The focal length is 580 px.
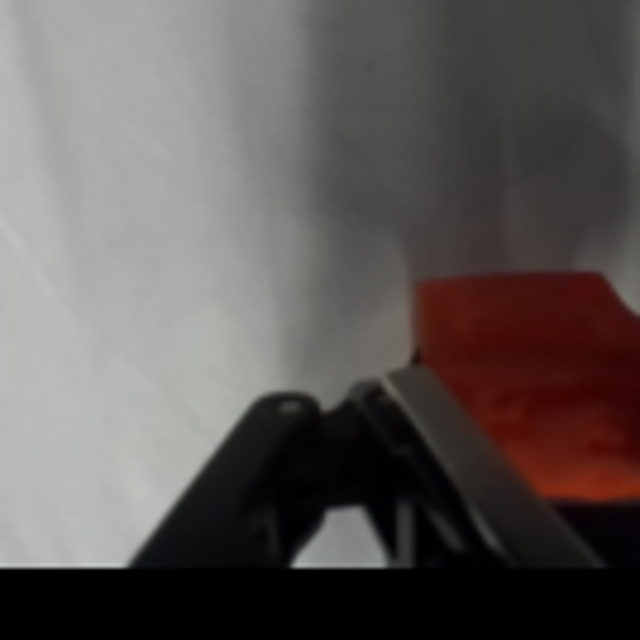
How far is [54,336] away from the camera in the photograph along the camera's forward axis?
225 millimetres

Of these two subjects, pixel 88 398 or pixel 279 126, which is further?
pixel 88 398

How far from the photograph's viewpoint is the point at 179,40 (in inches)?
7.25

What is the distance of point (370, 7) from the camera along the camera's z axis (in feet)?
0.56

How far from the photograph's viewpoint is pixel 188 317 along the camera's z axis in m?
0.21

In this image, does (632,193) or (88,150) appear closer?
(632,193)

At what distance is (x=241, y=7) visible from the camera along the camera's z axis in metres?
0.18

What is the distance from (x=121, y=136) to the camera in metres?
0.20

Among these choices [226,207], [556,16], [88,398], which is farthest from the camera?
[88,398]

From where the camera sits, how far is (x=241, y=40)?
181 millimetres

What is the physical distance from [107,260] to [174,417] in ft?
0.21

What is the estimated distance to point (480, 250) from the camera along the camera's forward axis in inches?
7.58

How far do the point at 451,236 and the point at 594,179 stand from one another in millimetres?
52

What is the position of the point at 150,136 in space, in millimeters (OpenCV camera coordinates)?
(-55, -61, 196)

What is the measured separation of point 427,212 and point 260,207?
5.7 centimetres

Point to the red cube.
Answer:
(546, 379)

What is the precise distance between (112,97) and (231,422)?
0.12 meters

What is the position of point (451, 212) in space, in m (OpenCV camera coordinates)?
(0.044, -0.036, 0.189)
